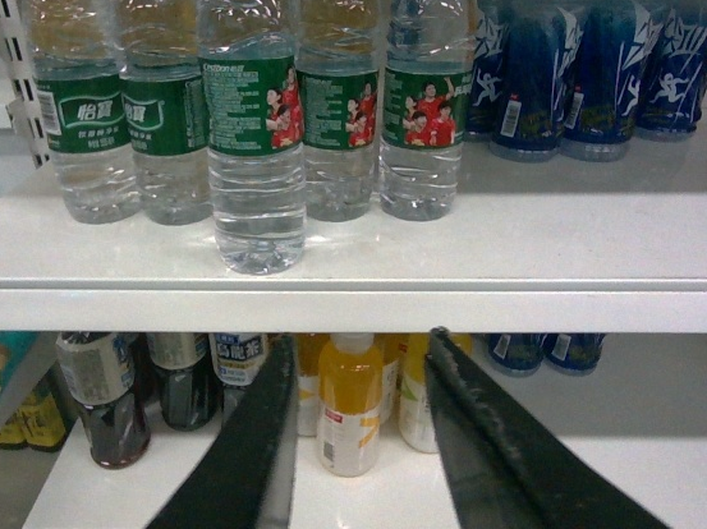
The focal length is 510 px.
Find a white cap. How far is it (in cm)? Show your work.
Location: (347, 343)
Edges: (334, 343), (372, 343)
Span in pixels = 372 - 334 = 38 px
True span: about 3.5 cm
Distance = focal length * true span / span in pixels = 510 * 3.5 / 38 = 47.0 cm
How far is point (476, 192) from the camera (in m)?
0.46
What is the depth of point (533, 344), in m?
0.64
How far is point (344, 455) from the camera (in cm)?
51.6
